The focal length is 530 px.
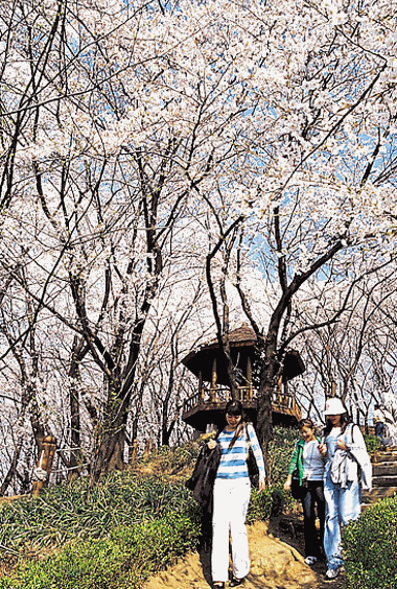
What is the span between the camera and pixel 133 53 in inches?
329

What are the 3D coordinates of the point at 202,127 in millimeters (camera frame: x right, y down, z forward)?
(70, -2736, 8745)

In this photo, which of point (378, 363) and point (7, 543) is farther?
point (378, 363)

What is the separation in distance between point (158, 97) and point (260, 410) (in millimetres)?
5797

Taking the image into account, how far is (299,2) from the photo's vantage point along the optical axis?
330 inches

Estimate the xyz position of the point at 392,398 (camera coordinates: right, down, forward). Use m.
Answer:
(7.04, 3.77, 18.73)

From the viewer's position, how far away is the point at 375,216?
24.7ft

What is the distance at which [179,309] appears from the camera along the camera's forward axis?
66.5 feet

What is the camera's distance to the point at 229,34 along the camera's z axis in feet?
29.7

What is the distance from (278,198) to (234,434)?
347cm

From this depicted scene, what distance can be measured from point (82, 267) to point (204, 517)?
3990 millimetres

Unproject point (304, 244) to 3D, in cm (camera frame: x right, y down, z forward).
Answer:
(235, -110, 1159)

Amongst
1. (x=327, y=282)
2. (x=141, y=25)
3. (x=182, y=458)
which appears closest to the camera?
(x=141, y=25)

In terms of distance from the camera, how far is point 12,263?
9072mm

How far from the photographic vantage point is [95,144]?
26.8 feet

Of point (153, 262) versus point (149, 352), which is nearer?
point (153, 262)

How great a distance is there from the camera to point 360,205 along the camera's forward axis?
766cm

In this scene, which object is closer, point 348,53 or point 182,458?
point 348,53

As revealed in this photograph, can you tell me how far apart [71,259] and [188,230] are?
6113 mm

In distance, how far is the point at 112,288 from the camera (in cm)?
1111

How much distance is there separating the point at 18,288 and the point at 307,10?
653 centimetres

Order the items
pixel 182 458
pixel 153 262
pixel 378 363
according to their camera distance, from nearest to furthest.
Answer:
pixel 153 262 < pixel 182 458 < pixel 378 363

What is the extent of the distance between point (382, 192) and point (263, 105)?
2660mm
